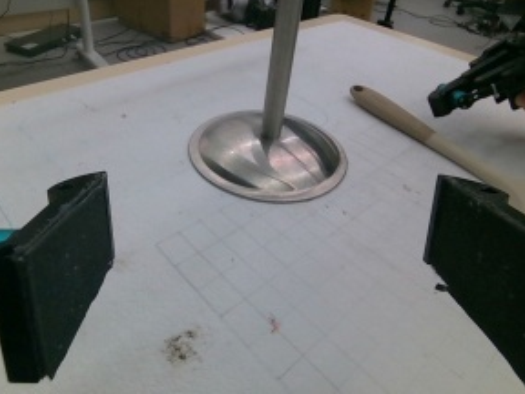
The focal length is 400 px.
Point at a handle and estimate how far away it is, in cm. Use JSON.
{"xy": [387, 110], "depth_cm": 43.3}
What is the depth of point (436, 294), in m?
0.260
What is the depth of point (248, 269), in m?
0.268
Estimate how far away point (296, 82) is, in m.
0.509
